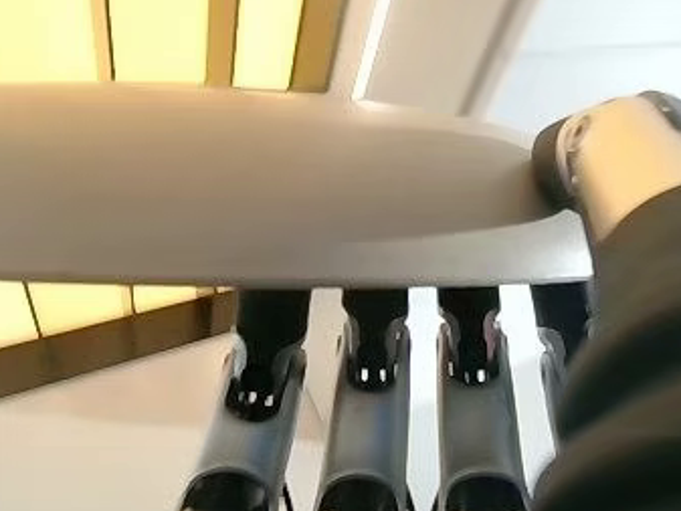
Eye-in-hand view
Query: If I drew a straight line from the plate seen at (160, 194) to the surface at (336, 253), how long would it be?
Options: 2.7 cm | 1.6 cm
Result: 2.7 cm
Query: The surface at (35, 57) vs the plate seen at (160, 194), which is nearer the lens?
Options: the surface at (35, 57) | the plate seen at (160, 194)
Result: the plate seen at (160, 194)
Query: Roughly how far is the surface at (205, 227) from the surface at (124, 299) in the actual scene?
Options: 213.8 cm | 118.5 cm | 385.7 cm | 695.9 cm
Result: 118.5 cm
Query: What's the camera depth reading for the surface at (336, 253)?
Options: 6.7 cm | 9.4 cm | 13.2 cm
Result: 9.4 cm
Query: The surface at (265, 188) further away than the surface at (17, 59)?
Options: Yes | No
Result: No
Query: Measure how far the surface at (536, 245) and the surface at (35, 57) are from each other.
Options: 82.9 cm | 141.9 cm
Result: 82.9 cm
